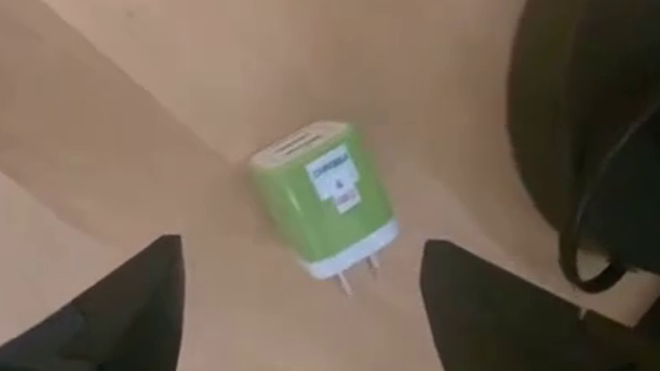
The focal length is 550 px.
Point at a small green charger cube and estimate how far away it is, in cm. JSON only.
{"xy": [326, 202], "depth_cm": 16.1}
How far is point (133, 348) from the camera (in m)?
0.070
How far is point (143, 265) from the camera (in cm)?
8.9
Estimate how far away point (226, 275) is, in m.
0.188
